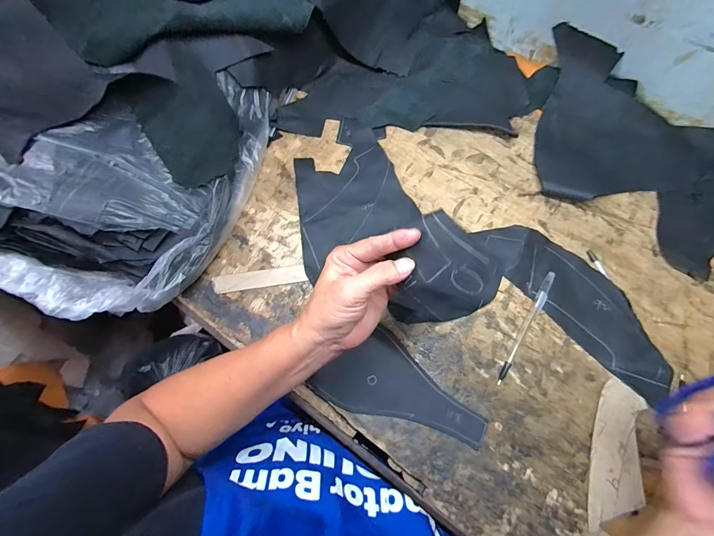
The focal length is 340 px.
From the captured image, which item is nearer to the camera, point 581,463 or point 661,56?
point 581,463

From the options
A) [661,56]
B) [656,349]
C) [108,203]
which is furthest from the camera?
[661,56]

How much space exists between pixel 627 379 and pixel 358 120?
0.486m

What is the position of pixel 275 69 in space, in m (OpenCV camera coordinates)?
(-0.115, -0.281, 0.481)

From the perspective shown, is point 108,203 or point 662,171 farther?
point 662,171

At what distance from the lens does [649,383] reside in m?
0.389

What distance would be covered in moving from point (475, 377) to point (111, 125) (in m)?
0.520

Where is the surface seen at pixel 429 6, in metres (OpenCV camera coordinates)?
(0.116, -0.421, 0.549)

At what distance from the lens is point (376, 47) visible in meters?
0.530

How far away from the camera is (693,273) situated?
0.446m

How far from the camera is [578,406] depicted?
1.302 ft

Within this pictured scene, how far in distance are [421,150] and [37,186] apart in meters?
0.460

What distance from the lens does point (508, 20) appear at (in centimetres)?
54.4

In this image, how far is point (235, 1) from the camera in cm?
40.5

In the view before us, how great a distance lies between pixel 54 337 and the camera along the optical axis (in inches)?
37.20

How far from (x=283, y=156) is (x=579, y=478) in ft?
1.786

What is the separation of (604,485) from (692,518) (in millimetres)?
136

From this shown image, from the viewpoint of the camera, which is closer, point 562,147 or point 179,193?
point 179,193

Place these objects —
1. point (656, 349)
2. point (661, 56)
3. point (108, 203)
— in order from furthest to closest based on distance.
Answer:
point (661, 56), point (656, 349), point (108, 203)

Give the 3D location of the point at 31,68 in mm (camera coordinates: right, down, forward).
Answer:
(-369, -226, 386)

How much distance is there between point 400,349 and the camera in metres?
0.416

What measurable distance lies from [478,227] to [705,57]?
0.352 m

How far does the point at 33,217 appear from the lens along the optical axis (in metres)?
0.370
